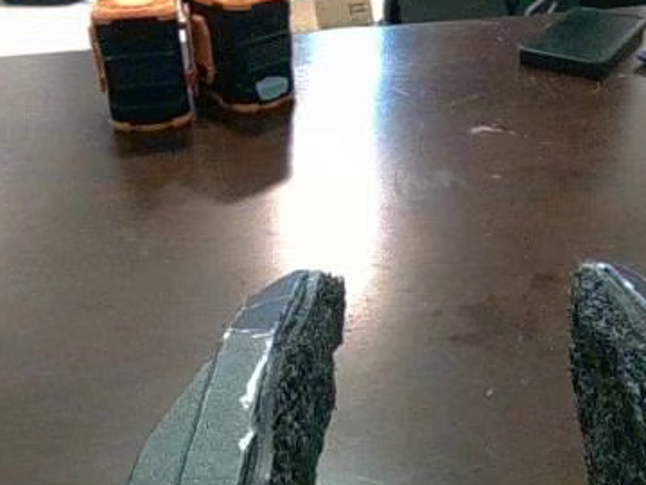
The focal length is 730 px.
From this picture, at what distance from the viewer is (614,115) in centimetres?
53.2

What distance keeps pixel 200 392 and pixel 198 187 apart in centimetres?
37.7

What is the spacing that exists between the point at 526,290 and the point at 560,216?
0.079m

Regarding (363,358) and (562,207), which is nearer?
(363,358)

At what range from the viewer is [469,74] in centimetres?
60.9

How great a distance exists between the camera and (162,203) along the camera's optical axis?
43.6 cm

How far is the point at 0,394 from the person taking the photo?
305mm

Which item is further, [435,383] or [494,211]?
[494,211]

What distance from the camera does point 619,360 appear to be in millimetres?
87

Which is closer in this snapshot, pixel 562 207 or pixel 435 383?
pixel 435 383

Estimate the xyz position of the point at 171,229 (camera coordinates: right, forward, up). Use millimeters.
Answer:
(-82, 411, 7)

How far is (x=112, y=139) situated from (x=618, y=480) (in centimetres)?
47.7

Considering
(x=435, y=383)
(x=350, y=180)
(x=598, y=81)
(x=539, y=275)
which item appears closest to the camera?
(x=435, y=383)

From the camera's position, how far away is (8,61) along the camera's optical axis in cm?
66.8

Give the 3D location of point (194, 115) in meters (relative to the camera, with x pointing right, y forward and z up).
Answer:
(-0.093, 0.546, 0.092)

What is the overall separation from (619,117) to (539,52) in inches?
4.69

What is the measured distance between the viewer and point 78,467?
27.0 cm

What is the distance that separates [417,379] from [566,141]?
0.265 m

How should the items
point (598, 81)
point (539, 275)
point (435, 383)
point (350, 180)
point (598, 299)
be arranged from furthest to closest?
point (598, 81) → point (350, 180) → point (539, 275) → point (435, 383) → point (598, 299)

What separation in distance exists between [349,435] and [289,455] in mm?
200

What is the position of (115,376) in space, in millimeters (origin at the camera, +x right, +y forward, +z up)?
(-84, 312, -54)

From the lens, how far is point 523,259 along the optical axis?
0.375 meters

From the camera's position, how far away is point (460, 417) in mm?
283
